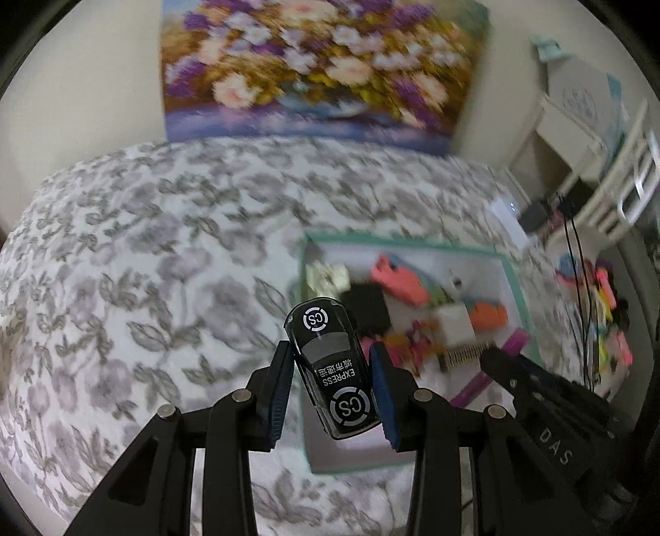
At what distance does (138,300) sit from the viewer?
22.6 cm

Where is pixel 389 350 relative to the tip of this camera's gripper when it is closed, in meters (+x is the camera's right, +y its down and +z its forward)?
(0.048, 0.019, 0.063)

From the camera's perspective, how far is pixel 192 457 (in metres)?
0.06

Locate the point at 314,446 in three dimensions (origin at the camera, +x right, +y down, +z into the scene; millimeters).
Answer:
(-12, 142, 186)

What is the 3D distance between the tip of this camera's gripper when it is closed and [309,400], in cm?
10.5

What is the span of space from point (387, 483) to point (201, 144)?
574 millimetres

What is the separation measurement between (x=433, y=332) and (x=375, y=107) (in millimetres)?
404

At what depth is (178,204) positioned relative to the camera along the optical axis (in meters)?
0.30

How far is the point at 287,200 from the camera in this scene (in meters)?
0.33

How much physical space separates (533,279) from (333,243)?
36.0 centimetres

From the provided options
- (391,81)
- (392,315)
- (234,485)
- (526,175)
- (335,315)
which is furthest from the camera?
(526,175)

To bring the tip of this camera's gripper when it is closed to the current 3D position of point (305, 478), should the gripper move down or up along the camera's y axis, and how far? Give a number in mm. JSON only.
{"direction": "down", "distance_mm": 135}

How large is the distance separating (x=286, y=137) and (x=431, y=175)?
0.924 feet

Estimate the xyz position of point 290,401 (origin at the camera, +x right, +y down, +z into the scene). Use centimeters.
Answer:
(-3.4, 10.6, 20.7)

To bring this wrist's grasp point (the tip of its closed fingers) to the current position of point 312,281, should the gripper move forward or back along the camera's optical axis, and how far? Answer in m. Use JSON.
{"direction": "forward", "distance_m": 0.087}

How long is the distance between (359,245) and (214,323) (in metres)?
0.18

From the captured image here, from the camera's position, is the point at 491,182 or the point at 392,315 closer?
the point at 392,315

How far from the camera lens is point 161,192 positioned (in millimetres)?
309

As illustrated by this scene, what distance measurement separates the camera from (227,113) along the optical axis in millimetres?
363

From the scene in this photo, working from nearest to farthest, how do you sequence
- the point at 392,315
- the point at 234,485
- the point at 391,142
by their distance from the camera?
1. the point at 234,485
2. the point at 392,315
3. the point at 391,142

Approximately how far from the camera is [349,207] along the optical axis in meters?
0.34

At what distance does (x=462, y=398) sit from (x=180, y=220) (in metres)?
0.37

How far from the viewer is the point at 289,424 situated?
19.6cm

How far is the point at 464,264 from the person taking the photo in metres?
0.31

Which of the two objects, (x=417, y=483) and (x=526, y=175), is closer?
(x=417, y=483)

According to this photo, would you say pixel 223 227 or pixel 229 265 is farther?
pixel 223 227

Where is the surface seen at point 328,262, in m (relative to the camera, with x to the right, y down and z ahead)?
(-0.001, -0.024, 0.283)
